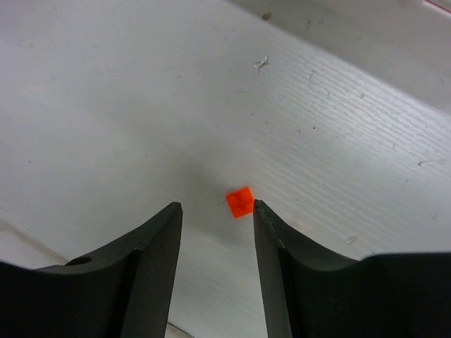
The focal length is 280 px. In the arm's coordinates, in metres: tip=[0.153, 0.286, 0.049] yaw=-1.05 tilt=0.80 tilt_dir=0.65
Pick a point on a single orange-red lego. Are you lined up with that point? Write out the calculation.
Single orange-red lego: pixel (239, 202)
Going straight down, the gripper lands at: (224, 197)
Offset right in the picture ≈ 0.010 m
Offset up in the picture ≈ -0.003 m
Picture right, in the arm's axes = (cos(yaw), sin(yaw)) = (cos(-1.05), sin(-1.05)) = (0.498, -0.867)
Picture up, in the arm's axes = (-sin(yaw), cos(yaw)) = (0.867, 0.498)
Move = offset right * picture right + offset up * picture up = 0.010 * (0.498, -0.867) + (-0.003) * (0.867, 0.498) = (0.002, -0.010) m
Target = tip + move = (0.153, 0.286) + (0.002, -0.010) = (0.155, 0.276) m
Length of the move = sqrt(0.002^2 + (-0.010)^2) = 0.010 m
Lined up (within 0.02 m)? 0.010 < 0.02, so yes
